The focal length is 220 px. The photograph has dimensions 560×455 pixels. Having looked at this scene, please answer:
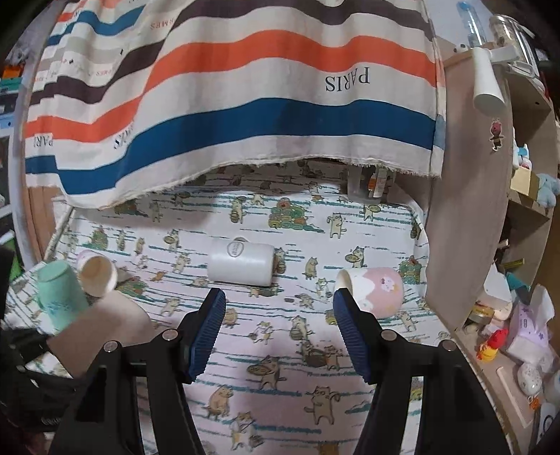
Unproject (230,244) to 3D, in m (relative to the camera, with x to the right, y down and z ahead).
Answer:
(-0.084, 0.030, 0.369)

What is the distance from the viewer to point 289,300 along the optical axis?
350 millimetres

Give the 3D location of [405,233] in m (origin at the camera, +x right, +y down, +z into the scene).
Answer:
(0.269, 0.010, 0.413)

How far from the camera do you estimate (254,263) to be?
1.165 ft

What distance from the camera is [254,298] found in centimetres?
35.1

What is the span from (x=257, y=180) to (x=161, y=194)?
0.224 meters

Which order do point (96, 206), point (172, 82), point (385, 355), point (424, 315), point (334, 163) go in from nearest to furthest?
point (385, 355)
point (172, 82)
point (424, 315)
point (96, 206)
point (334, 163)

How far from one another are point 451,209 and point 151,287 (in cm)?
57.6

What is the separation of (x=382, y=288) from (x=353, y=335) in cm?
22.5

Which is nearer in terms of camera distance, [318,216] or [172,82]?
[172,82]

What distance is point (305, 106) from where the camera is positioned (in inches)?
13.66

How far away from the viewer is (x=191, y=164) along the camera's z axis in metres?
0.332

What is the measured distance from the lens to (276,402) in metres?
0.171

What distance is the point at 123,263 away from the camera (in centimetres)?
40.3

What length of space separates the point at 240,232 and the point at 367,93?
1.174 feet

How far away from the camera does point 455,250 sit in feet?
0.968

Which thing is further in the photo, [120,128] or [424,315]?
[120,128]

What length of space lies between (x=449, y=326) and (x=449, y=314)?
23 mm

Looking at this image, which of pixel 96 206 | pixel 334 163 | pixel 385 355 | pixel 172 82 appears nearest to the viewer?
pixel 385 355

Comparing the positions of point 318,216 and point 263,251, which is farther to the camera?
point 318,216

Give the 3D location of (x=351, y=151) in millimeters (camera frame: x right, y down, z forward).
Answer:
(126, -137, 357)

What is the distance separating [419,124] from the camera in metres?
0.301

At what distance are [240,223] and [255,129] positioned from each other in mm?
190
